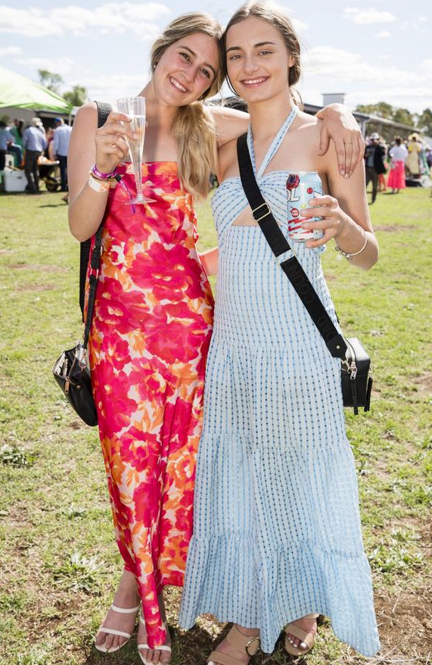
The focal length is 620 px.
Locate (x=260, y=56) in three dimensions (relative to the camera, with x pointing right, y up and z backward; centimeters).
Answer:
(16, 100, -226)

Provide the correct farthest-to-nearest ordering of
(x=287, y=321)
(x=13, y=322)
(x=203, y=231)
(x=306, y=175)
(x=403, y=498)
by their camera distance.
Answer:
(x=203, y=231), (x=13, y=322), (x=403, y=498), (x=287, y=321), (x=306, y=175)

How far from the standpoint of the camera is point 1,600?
9.47 ft

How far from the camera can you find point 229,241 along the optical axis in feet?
7.57

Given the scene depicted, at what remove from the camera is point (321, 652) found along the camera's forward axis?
2.63m

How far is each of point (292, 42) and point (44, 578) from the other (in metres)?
2.66

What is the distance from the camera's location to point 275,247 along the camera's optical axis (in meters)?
2.16

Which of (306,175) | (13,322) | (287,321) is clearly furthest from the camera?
(13,322)

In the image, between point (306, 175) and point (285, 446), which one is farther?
point (285, 446)

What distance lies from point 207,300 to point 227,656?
1461mm

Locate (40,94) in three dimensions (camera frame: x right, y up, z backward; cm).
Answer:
(-506, 686, -1791)

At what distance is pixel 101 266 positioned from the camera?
2456 millimetres

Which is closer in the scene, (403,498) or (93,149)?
(93,149)

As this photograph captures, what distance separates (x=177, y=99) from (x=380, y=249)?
9.58m

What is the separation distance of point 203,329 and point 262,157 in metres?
0.71

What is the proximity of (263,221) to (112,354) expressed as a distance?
0.80m

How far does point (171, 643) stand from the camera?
265 cm

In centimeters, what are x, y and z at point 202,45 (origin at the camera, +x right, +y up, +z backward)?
(-5, 112, -242)

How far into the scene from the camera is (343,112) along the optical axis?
226cm

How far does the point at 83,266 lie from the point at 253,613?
1.58 meters

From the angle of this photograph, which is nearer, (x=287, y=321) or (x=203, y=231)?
(x=287, y=321)

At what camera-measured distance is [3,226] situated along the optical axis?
1279cm

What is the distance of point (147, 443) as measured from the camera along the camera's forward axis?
2.50 meters
